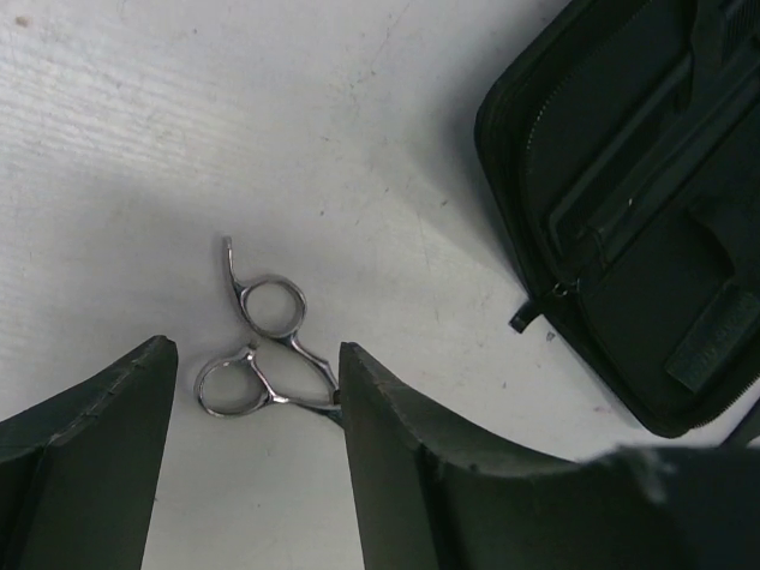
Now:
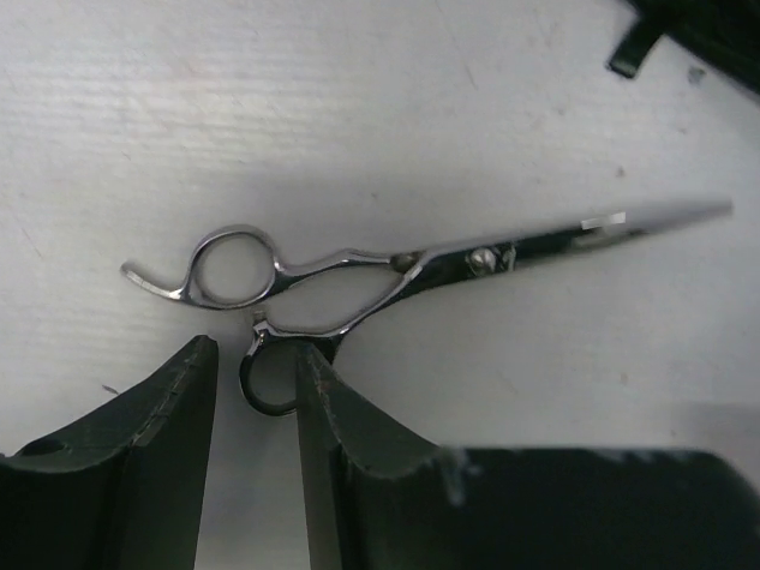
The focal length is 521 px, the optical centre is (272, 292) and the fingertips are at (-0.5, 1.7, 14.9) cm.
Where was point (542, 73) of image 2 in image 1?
[475, 322]
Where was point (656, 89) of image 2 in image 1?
[530, 340]
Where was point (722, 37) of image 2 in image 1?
[567, 324]
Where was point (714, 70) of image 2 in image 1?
[559, 335]
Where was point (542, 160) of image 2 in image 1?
[465, 372]
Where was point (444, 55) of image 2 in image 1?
[426, 301]
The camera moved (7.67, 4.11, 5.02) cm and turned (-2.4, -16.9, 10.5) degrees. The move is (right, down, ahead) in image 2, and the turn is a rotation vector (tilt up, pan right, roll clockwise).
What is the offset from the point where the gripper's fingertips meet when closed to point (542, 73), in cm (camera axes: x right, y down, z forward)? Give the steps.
In image 1: (475, 322)
Lens distortion: small
Without the rotation = (475, 322) rotated by (2.4, 16.9, -10.5) degrees = (681, 243)
Parallax in y = 243 - 73 = 170 px
Pixels from centre = 243 - 292 = -49 px
Depth = (focal length · move down - pixels from centre · move ahead) / parallax = (521 · 4.11 - (-49) · 5.02) / 170 = (2141.31 - (-245.98)) / 170 = 2387.29 / 170 = 14.0 cm
Right of the camera = (x - centre x) · depth / focal length = (542 - 272) · 14.0 / 521 = 7.3 cm
Down from the camera = (y - centre y) · depth / focal length = (73 - 292) · 14.0 / 521 = -5.9 cm
Offset = (right, down, depth) - fingertips = (7.3, -5.9, 14.0) - (-0.5, 1.7, 14.9) = (7.8, -7.6, -0.9) cm
Between the fingers? no
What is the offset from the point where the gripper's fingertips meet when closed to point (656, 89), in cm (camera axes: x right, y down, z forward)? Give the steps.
In image 1: (530, 340)
Lens distortion: small
Without the rotation = (530, 340) rotated by (2.4, 16.9, -10.5) degrees = (764, 251)
Parallax in y = 251 - 89 = 162 px
Pixels from centre = 251 - 292 = -41 px
Depth = (focal length · move down - pixels from centre · move ahead) / parallax = (521 · 4.11 - (-41) · 5.02) / 162 = (2141.31 - (-205.82)) / 162 = 2347.13 / 162 = 14.5 cm
Right of the camera ≈ 10.9 cm
Down from the camera ≈ -5.7 cm
Offset = (right, down, depth) - fingertips = (10.9, -5.7, 14.5) - (-0.5, 1.7, 14.9) = (11.4, -7.4, -0.4) cm
Between the fingers? no
